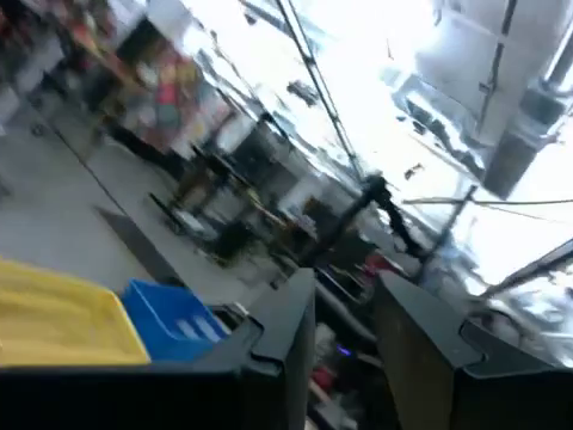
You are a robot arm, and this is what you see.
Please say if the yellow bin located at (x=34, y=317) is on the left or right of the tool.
left
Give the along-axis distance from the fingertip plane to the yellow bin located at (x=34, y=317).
0.243 m
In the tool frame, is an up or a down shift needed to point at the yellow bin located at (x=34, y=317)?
down
